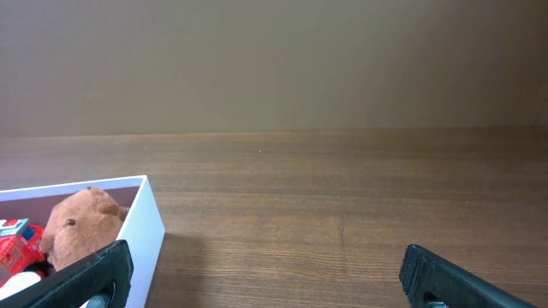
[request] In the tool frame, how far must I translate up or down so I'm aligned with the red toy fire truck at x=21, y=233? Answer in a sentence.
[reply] For the arm to point straight at the red toy fire truck at x=21, y=233, its up/down shift in the gripper's frame is 127 mm down.
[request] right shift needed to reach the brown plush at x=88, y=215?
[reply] Nope
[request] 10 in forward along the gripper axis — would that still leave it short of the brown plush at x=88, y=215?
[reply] Nope
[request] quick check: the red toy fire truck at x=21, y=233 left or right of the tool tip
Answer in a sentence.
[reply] Horizontally, the red toy fire truck at x=21, y=233 is offset from the gripper to the left.
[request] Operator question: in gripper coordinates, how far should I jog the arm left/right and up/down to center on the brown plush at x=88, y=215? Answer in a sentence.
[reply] In the gripper's frame, pointing the fingers straight at the brown plush at x=88, y=215 calls for a shift of 169 mm left and 86 mm down.
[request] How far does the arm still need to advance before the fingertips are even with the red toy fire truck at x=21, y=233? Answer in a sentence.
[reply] For the fingertips to be even with the red toy fire truck at x=21, y=233, the arm must advance 155 mm.
